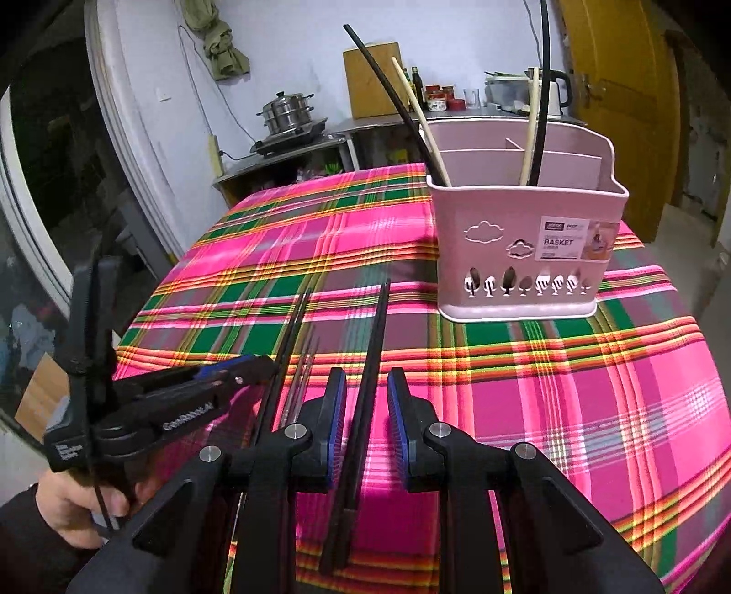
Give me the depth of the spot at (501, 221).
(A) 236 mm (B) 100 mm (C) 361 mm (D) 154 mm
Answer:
D
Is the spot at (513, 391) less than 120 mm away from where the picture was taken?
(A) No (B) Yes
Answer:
A
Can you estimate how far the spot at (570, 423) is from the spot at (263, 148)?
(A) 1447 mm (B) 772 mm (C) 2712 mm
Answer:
A
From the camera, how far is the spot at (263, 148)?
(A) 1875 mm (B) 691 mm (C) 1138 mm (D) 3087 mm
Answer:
C
